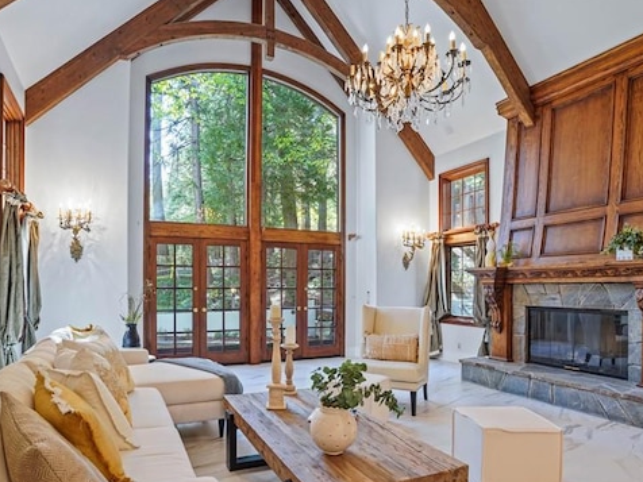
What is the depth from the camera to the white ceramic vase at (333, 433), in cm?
213.9
